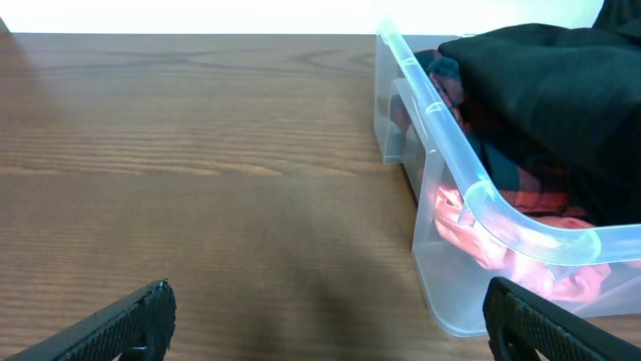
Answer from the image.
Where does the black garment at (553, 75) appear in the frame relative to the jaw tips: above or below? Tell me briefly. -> The black garment at (553, 75) appears above the jaw tips in the frame.
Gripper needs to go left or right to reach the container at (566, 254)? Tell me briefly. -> Right, no doubt.
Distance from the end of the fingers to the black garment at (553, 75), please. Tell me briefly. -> 16.6 cm.
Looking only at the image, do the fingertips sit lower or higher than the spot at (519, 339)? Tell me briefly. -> The fingertips are higher in the image.
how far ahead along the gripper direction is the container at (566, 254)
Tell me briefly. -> 1.8 cm or so.
